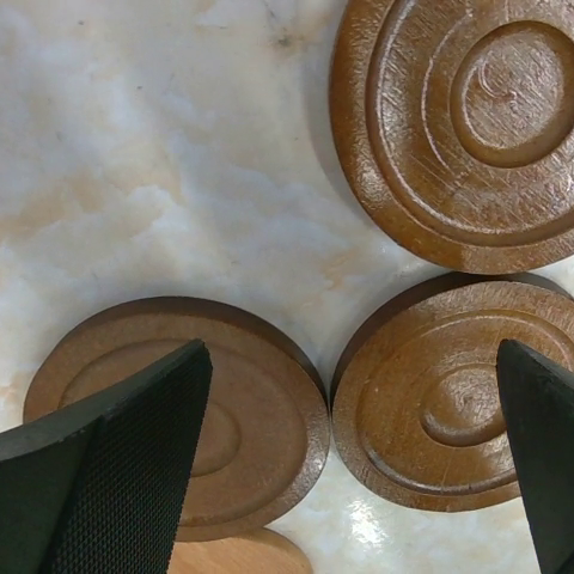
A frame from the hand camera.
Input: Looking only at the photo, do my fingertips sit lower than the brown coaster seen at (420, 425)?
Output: No
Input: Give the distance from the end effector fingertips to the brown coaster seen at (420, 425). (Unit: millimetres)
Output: Approximately 67 mm
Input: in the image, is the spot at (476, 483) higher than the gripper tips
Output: No
